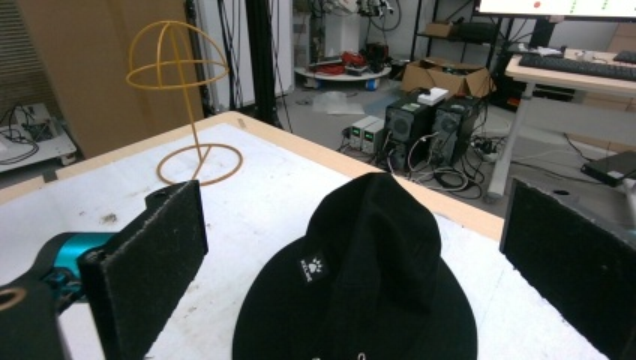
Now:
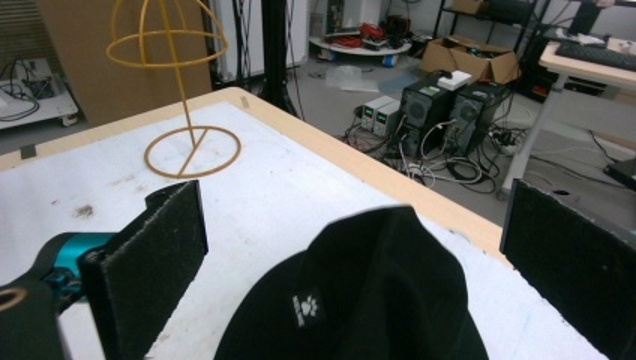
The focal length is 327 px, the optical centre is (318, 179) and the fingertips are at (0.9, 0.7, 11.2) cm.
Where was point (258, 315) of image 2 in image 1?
[272, 284]
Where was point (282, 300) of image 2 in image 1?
[292, 265]
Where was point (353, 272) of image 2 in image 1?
[348, 230]
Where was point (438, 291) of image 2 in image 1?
[417, 234]
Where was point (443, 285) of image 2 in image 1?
[419, 229]
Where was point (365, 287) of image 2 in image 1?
[357, 226]
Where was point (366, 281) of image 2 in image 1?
[357, 221]
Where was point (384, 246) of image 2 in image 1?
[369, 195]
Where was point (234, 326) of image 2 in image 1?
[252, 295]
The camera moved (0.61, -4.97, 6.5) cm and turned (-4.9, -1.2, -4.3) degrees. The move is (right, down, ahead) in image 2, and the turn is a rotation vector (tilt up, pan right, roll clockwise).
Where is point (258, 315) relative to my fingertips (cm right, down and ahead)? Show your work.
Same point in image 1: (272, 284)
Lens distortion: small
Without the rotation = (272, 284) rotated by (4.9, 1.2, 4.3) degrees = (273, 250)
Shift in y = 250 − 315 = -65 px
Pixels from centre = 250 − 179 = 71 px
Depth = (focal length × move down − pixels from centre × move ahead) / shift = (327 × (-4.97) − 71 × 6.5) / (-65) = (-1625.19 − 461.5) / (-65) = -2086.69 / (-65) = 32.1 cm
Right of the camera = (x − centre x) × depth / focal length = (258 − 318) × 32.1 / 327 = -5.9 cm
Down from the camera = (y − centre y) × depth / focal length = (315 − 179) × 32.1 / 327 = 13.4 cm
Offset = (right, down, depth) − fingertips = (-5.9, 13.4, 32.1) − (0.9, 0.7, 11.2) = (-6.8, 12.7, 20.9) cm
Is that point where the fingertips would close? no
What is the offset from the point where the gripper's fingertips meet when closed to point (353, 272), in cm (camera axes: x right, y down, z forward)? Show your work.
Same point in image 1: (348, 230)
Lens distortion: small
Without the rotation = (348, 230) rotated by (4.9, 1.2, 4.3) degrees = (352, 204)
Shift in y = 204 − 272 = -68 px
Pixels from centre = 204 − 179 = 25 px
Depth = (focal length × move down − pixels from centre × move ahead) / shift = (327 × (-4.97) − 25 × 6.5) / (-68) = (-1625.19 − 162.5) / (-68) = -1787.69 / (-68) = 26.3 cm
Right of the camera = (x − centre x) × depth / focal length = (353 − 318) × 26.3 / 327 = 2.8 cm
Down from the camera = (y − centre y) × depth / focal length = (272 − 179) × 26.3 / 327 = 7.5 cm
Offset = (right, down, depth) − fingertips = (2.8, 7.5, 26.3) − (0.9, 0.7, 11.2) = (1.9, 6.8, 15.1) cm
Is that point where the fingertips would close? no
